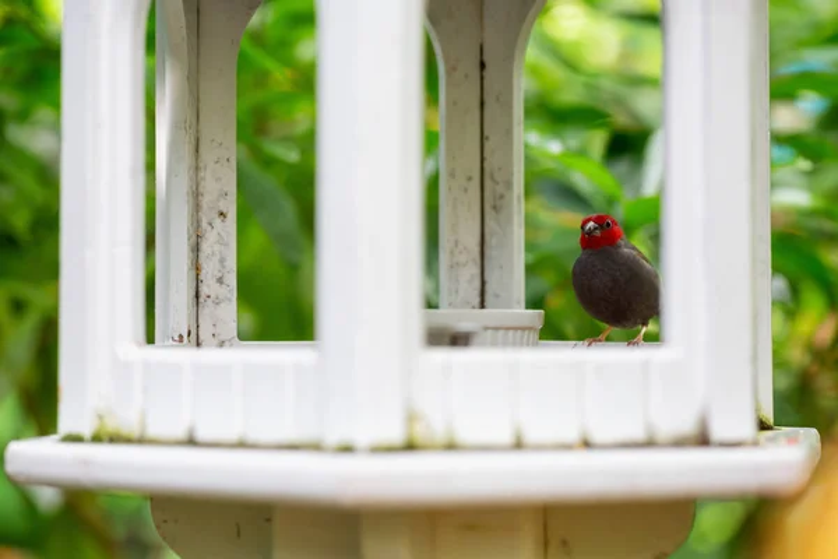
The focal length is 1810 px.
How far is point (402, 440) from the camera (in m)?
0.888
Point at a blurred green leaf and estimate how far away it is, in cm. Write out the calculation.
Location: (271, 210)
Edges: (240, 157), (300, 259)
Size in the image = √((300 − 240)² + (259 − 157)²) = 118 px
Real size ≈ 8.6 cm
Distance from the camera = focal length × real size ÷ size in the image = 1810 × 8.6 ÷ 118 = 131.9 cm
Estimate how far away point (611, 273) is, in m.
1.260
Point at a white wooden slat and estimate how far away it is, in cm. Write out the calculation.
Location: (483, 398)
Edges: (482, 351), (483, 446)
Size in the image = √((483 − 482)² + (446 − 351)²) = 95 px
Real size ≈ 4.7 cm
Distance from the camera = focal length × real size ÷ size in the image = 1810 × 4.7 ÷ 95 = 89.5 cm
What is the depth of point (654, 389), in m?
0.922
